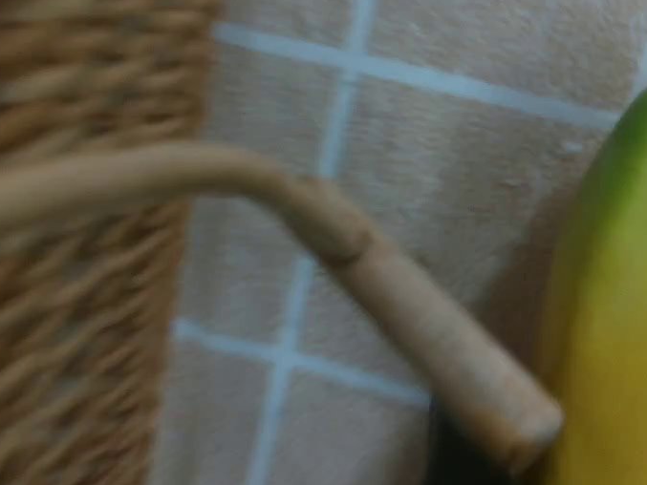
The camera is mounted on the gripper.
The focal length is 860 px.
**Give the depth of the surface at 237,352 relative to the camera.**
Its depth is about 14.6cm.

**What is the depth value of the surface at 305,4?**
Approximately 12.9cm.

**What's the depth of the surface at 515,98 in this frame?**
12.5cm from the camera.

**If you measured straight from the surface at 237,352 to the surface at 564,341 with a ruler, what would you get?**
About 6.0cm apart.

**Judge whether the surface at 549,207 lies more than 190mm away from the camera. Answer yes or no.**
no

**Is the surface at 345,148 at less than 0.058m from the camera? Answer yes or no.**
no

